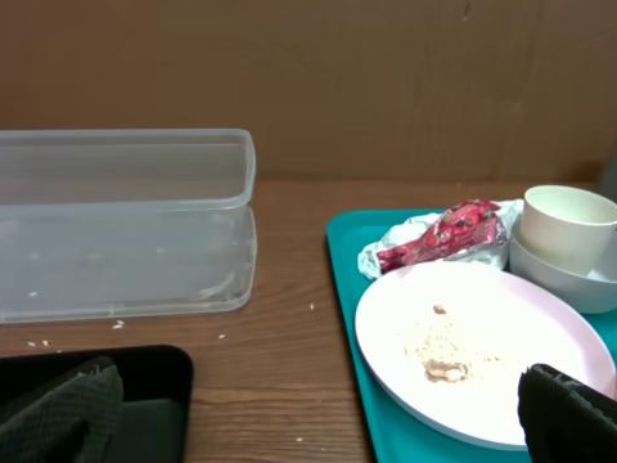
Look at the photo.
Query: What's the along-axis gap between the gripper tips and the plate at (522,329)? (in inches) Roughly is fine. Return JSON.
Result: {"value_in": 8}
Query: How far in front of the tool tip does the teal tray at (405,441) sit along the gripper's axis, ignoring sideways offset? (in inches) Roughly is fine. Return JSON.
Result: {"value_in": 4}
Query: Self-check: in my camera frame, up or down to aim at the teal tray at (405,441)? Return JSON.
Result: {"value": "down"}
Query: can u tell if the plate at (522,329) is left or right of gripper
Return JSON.
Result: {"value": "right"}
